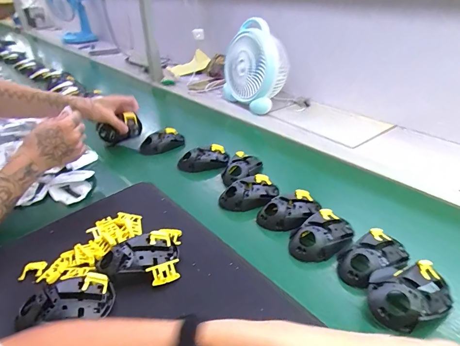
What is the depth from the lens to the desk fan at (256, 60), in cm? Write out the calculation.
Edge pixels: (257, 17), (257, 115)
Physical size across the view ≈ 31.3 cm
Apparent size = 115 − 17 = 98 px
Focal length ≈ 310 px
Depth = focal length × physical size / apparent size = 310 × 31.3 / 98 = 99.0 cm
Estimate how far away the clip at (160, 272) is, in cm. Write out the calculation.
Edge pixels: (145, 271), (179, 260)
Physical size across the view ≈ 5.0 cm
Apparent size = √((179 − 145)² + (271 − 260)²) = 36 px
Depth = focal length × physical size / apparent size = 310 × 5.0 / 36 = 43.1 cm
